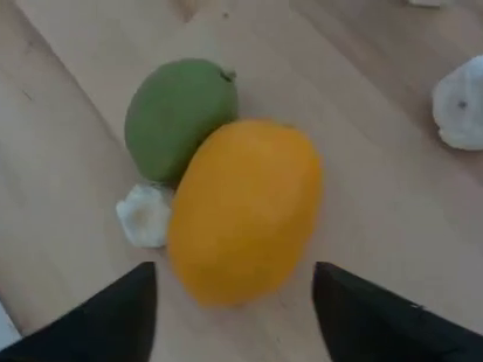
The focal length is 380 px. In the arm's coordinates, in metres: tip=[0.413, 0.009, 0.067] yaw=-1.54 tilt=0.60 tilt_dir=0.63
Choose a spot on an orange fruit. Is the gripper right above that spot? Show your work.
Orange fruit: pixel (243, 210)
Going straight down, the gripper lands at: (263, 274)
Gap right in the picture ≈ -0.005 m
Gap up in the picture ≈ 0.022 m
Picture right, in the arm's axes = (cos(yaw), sin(yaw)) = (cos(-1.54), sin(-1.54)) = (0.031, -1.000)
Picture up, in the arm's axes = (-sin(yaw), cos(yaw)) = (1.000, 0.031)
Move = gap right × picture right + gap up × picture up = -0.005 × (0.031, -1.000) + 0.022 × (1.000, 0.031) = (0.022, 0.006) m
New position = tip + move = (0.413, 0.009) + (0.022, 0.006) = (0.435, 0.015) m
Length of the move = √(0.022² + 0.006²) = 0.023 m
Lined up (within 0.02 m)? 0.023 ≥ 0.02, so no
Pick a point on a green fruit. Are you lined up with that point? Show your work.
Green fruit: pixel (178, 112)
Going straight down, the gripper lands at: (263, 274)
Gap right in the picture ≈ -0.037 m
Gap up in the picture ≈ 0.068 m
Picture right, in the arm's axes = (cos(yaw), sin(yaw)) = (cos(-1.54), sin(-1.54)) = (0.031, -1.000)
Picture up, in the arm's axes = (-sin(yaw), cos(yaw)) = (1.000, 0.031)
Move = gap right × picture right + gap up × picture up = -0.037 × (0.031, -1.000) + 0.068 × (1.000, 0.031) = (0.067, 0.039) m
New position = tip + move = (0.413, 0.009) + (0.067, 0.039) = (0.480, 0.048) m
Length of the move = √(0.067² + 0.039²) = 0.078 m
Lined up (within 0.02 m)? 0.078 ≥ 0.02, so no
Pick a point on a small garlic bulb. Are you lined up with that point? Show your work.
Small garlic bulb: pixel (143, 216)
Going straight down, the gripper lands at: (263, 274)
Gap right in the picture ≈ -0.062 m
Gap up in the picture ≈ 0.026 m
Picture right, in the arm's axes = (cos(yaw), sin(yaw)) = (cos(-1.54), sin(-1.54)) = (0.031, -1.000)
Picture up, in the arm's axes = (-sin(yaw), cos(yaw)) = (1.000, 0.031)
Move = gap right × picture right + gap up × picture up = -0.062 × (0.031, -1.000) + 0.026 × (1.000, 0.031) = (0.024, 0.063) m
New position = tip + move = (0.413, 0.009) + (0.024, 0.063) = (0.437, 0.072) m
Length of the move = √(0.024² + 0.063²) = 0.067 m
Lined up (within 0.02 m)? 0.067 ≥ 0.02, so no
